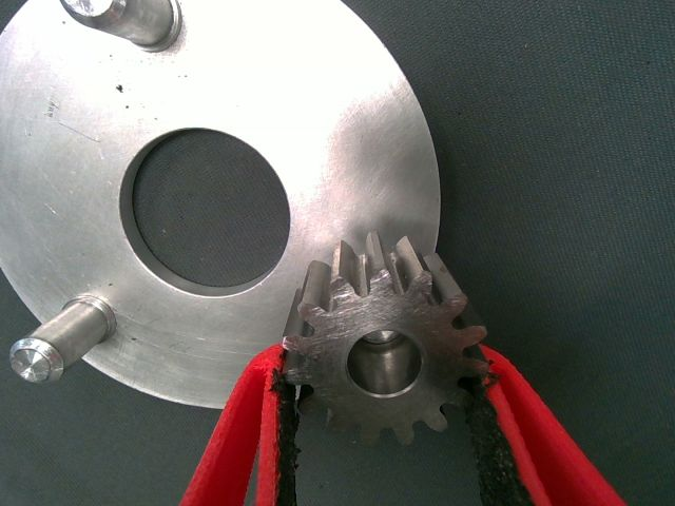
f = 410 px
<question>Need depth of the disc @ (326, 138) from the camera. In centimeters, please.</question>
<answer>11 centimeters.</answer>
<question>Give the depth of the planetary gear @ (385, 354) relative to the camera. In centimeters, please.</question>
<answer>9 centimeters.</answer>
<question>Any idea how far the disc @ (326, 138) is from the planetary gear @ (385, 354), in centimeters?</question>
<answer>6 centimeters.</answer>
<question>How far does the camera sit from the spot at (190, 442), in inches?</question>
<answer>6 inches.</answer>
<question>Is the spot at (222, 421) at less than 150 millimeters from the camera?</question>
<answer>Yes.</answer>
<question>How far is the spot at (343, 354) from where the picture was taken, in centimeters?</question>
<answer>8 centimeters.</answer>
